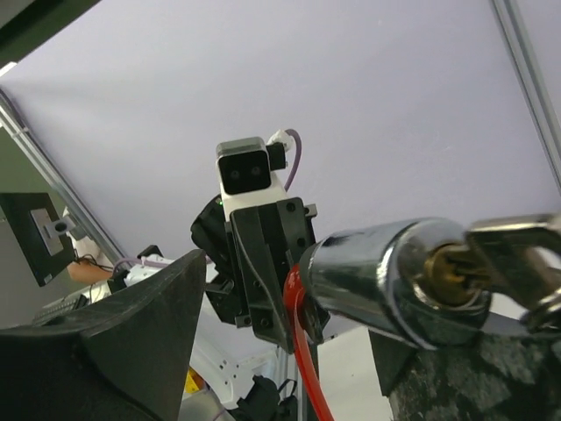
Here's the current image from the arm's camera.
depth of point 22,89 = 76.5 cm
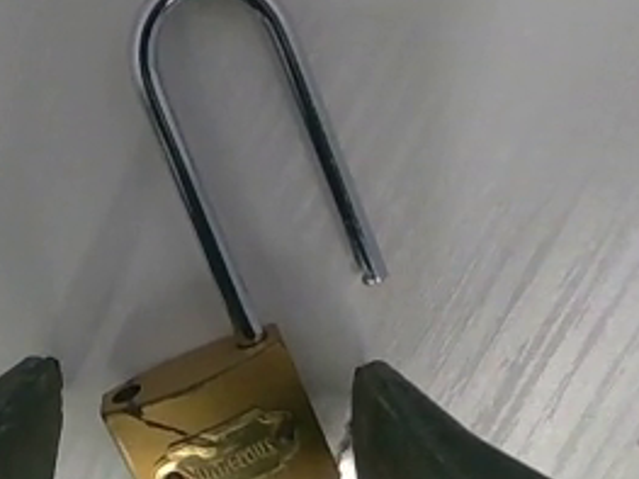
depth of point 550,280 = 15.1 cm
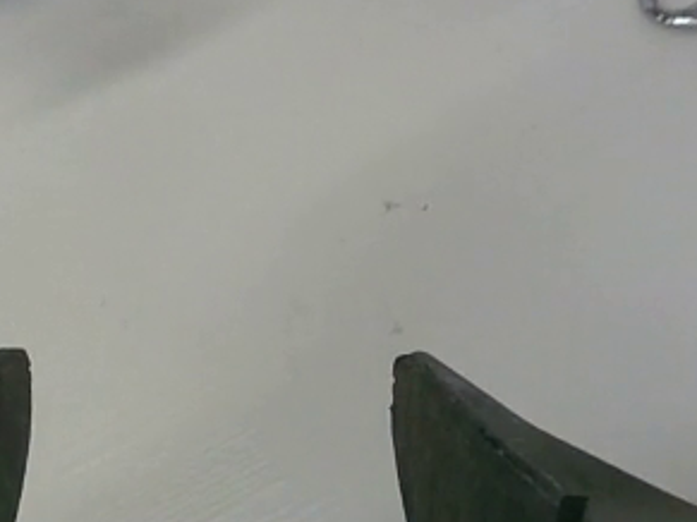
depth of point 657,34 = 45.7 cm
